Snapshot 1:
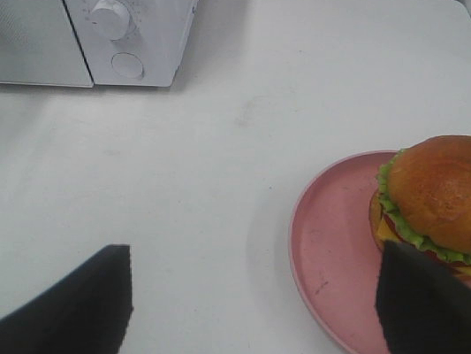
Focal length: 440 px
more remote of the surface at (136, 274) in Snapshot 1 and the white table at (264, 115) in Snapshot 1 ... white table at (264, 115) in Snapshot 1
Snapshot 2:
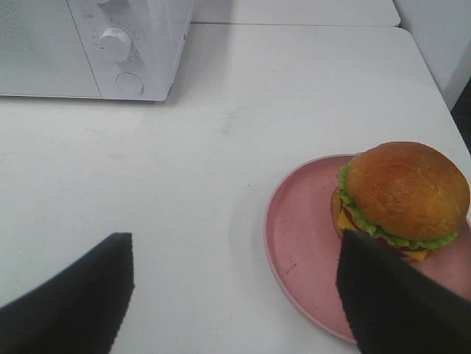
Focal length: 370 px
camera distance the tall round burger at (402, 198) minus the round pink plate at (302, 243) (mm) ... -68
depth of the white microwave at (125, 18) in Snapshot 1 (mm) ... 443
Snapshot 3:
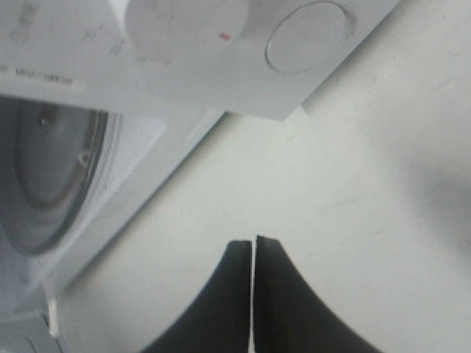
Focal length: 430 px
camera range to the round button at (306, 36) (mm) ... 162
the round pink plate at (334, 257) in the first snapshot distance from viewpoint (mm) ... 386
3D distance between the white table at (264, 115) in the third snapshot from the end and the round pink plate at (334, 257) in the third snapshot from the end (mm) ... 195
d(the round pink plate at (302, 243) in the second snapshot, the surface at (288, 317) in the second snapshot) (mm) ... 76
